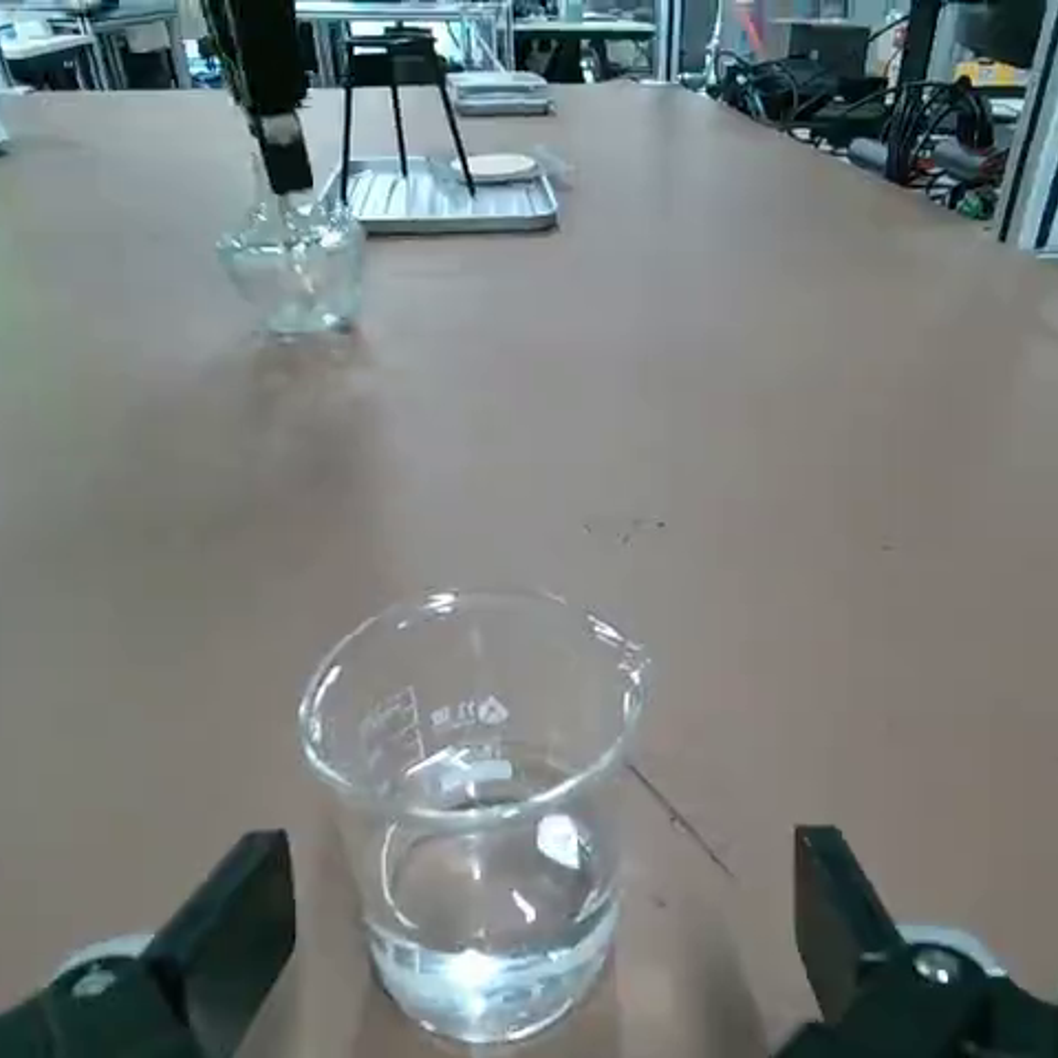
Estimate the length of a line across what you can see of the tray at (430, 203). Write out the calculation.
Physical span ≈ 18.3 cm
Opposite edges: (349, 196), (554, 196)
Span in the image = 554 - 349 = 205 px
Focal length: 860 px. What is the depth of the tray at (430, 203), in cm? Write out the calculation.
Distance from the camera = focal length * physical span / span in the image = 860 * 18.3 / 205 = 76.8 cm
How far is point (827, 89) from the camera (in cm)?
128.1
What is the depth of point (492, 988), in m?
0.161
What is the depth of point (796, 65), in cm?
138.7
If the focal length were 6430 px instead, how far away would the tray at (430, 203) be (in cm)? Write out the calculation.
Distance from the camera = focal length * physical span / span in the image = 6430 * 18.3 / 205 = 574.0 cm
